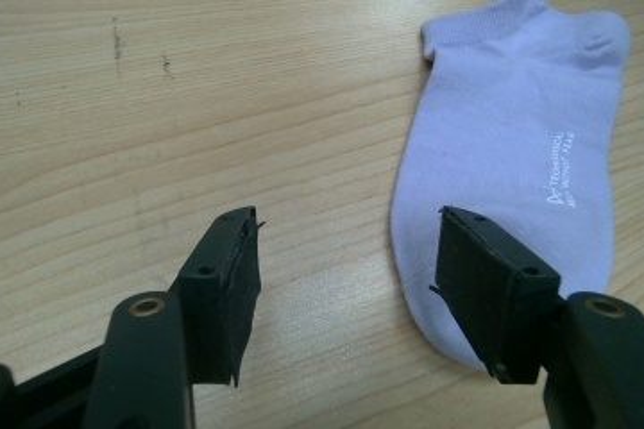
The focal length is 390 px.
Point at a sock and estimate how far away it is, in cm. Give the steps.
Position in the image: (507, 156)
Edges: (400, 175), (610, 191)
Size in the image = sqrt((610 - 400)^2 + (191 - 175)^2) = 211 px
True size ≈ 8.4 cm
Distance from the camera = focal length * true size / size in the image = 390 * 8.4 / 211 = 15.5 cm
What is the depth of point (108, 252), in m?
0.138
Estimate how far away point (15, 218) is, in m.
0.142
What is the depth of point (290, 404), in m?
0.120
